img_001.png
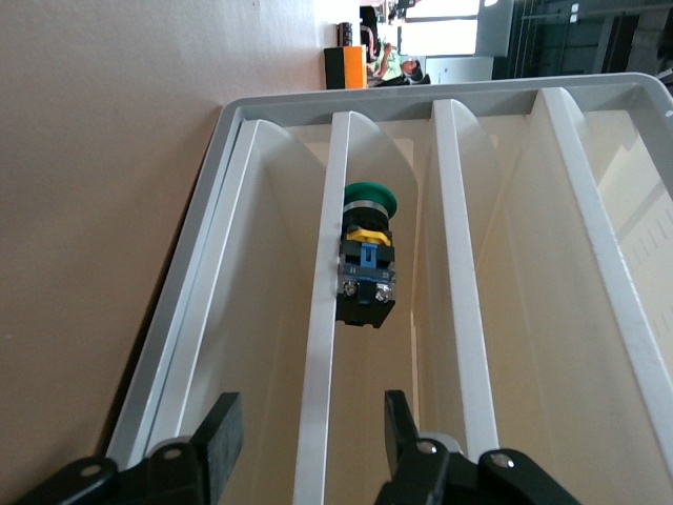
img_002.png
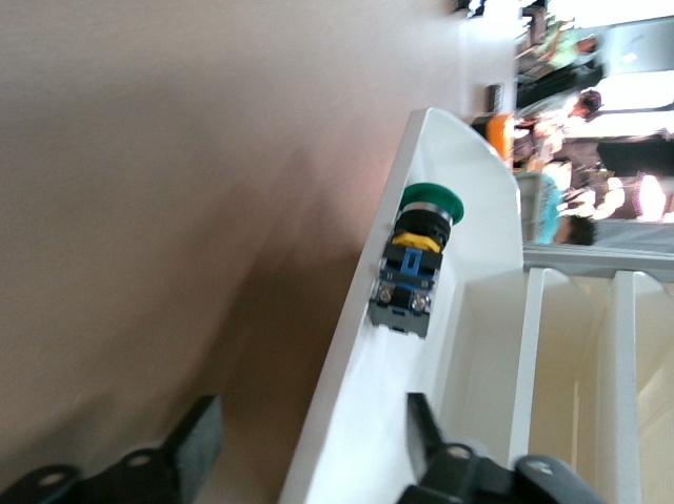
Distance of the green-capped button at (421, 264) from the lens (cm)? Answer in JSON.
{"answer_cm": 19.2}
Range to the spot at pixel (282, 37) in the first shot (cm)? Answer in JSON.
{"answer_cm": 43.3}
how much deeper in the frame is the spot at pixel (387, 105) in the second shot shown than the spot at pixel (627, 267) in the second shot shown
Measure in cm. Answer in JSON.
{"answer_cm": 7.1}
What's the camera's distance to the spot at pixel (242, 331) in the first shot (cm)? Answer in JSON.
{"answer_cm": 24.9}
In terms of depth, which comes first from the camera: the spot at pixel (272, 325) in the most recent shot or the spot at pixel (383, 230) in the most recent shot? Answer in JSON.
{"answer": "spot at pixel (383, 230) in the most recent shot"}
